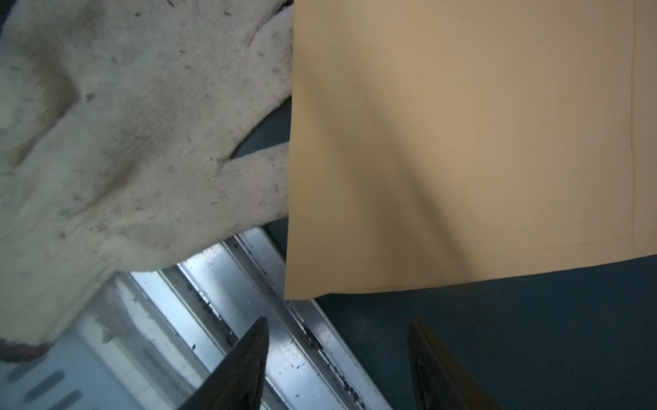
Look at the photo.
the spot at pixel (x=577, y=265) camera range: 15.3 centimetres.
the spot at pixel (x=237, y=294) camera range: 11.6 centimetres.
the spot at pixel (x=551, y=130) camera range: 14.2 centimetres.
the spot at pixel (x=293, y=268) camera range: 12.1 centimetres.
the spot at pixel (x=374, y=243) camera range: 12.8 centimetres.
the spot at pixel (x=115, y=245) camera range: 9.7 centimetres.
